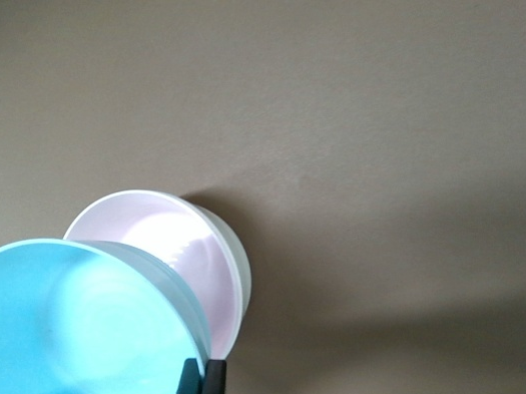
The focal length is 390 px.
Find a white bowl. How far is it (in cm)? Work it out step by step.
Pixel: (157, 223)
Opposite edges: (104, 197), (244, 310)
Size in pixels = sqrt((244 - 104)**2 + (310 - 197)**2) = 180 px
Real size ~ 11.6 cm
Distance from the camera = focal length * real size / size in pixels = 390 * 11.6 / 180 = 25.1 cm
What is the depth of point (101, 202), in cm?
25.1
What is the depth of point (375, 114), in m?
0.214
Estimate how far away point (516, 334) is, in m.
0.202
